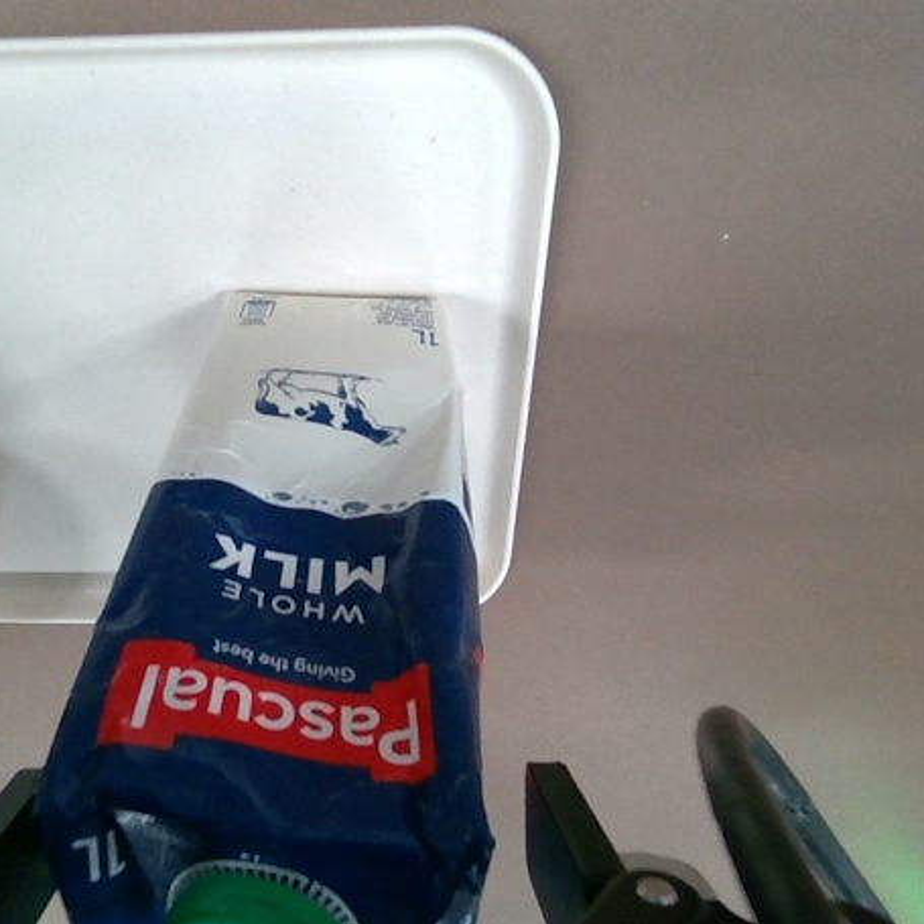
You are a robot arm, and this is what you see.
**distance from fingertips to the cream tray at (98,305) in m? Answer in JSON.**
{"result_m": 0.183}

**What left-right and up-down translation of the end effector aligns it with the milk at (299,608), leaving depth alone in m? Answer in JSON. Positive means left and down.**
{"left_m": -0.002, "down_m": -0.038}

